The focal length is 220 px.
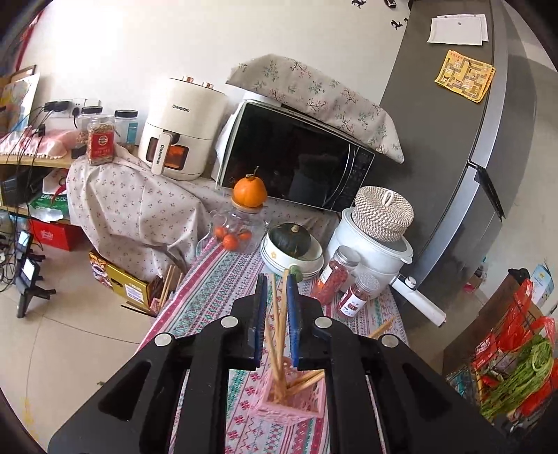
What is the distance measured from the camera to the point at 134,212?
1.693 ft

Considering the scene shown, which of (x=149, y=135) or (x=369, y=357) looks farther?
(x=149, y=135)

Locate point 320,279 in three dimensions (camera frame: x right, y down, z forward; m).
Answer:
(0.097, 0.120, 0.485)

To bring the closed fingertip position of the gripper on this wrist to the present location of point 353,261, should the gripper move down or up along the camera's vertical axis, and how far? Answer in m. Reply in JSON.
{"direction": "down", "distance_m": 0.035}

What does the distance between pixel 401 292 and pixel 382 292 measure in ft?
0.387

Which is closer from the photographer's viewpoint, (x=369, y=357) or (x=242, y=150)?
(x=369, y=357)

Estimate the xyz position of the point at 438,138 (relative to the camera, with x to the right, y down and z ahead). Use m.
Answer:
(0.568, -0.317, 0.558)

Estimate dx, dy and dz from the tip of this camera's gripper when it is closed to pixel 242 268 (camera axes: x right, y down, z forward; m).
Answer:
(-0.087, 0.063, 0.380)

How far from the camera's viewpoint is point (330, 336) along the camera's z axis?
69mm

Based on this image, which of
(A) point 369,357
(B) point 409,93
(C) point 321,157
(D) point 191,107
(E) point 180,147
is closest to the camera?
(A) point 369,357

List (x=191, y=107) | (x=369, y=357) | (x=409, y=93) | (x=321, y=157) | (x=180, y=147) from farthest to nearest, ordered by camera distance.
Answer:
1. (x=409, y=93)
2. (x=321, y=157)
3. (x=180, y=147)
4. (x=191, y=107)
5. (x=369, y=357)

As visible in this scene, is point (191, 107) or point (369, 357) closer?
point (369, 357)

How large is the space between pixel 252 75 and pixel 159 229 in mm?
494

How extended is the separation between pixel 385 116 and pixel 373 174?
0.332m

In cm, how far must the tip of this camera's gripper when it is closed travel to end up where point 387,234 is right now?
41.1

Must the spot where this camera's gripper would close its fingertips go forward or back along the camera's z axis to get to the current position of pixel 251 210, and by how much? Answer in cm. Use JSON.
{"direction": "forward", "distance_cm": 38.8}

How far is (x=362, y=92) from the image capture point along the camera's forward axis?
2.634 ft

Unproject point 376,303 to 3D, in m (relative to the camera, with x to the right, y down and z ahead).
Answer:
(0.290, 0.223, 0.563)

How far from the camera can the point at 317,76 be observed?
0.452 meters

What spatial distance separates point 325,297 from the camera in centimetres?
48.3

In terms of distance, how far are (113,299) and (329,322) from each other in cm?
80.2

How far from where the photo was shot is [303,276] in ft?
1.667

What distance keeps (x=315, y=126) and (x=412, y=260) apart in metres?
0.538

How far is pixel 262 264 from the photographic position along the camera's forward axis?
0.554 m

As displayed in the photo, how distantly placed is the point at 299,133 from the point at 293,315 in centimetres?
54.9

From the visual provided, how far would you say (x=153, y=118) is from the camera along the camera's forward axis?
0.488 metres

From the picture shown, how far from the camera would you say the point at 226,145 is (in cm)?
52.9
